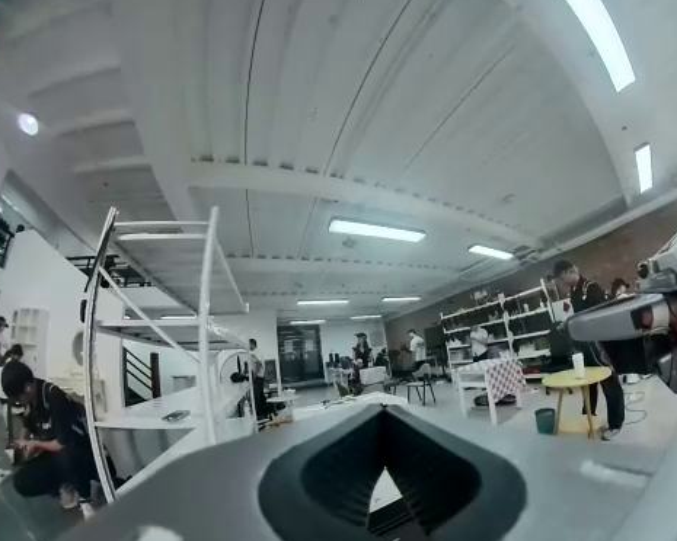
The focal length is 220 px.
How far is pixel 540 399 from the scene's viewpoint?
2.063m

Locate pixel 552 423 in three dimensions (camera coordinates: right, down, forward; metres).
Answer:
(1.973, 1.432, 1.151)

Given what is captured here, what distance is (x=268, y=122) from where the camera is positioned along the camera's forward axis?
1546mm

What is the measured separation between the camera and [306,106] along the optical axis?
1447 millimetres

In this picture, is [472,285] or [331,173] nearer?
[331,173]

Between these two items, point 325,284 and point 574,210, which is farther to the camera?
point 325,284

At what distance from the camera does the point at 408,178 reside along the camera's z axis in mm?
2170

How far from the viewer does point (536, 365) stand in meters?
2.911

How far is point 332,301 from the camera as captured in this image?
5.006 m

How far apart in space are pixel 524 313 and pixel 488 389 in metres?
2.281

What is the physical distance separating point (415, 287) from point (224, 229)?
4384 mm

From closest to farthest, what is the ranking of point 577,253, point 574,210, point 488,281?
point 574,210, point 577,253, point 488,281

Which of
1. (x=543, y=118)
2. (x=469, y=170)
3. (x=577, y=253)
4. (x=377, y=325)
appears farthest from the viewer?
(x=377, y=325)

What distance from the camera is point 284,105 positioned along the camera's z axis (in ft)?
4.665

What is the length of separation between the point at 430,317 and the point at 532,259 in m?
2.844

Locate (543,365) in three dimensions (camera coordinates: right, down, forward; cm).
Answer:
(348.1, 158.9, 253.1)

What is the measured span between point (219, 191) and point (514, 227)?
4.330m

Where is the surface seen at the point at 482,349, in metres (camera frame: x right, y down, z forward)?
(2.985, 1.638, 3.759)

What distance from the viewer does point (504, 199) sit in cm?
240.9

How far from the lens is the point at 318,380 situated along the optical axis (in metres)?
5.409

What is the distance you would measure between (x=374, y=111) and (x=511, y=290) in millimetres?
4518

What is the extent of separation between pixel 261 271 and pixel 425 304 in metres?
4.133

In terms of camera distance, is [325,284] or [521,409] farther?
[325,284]
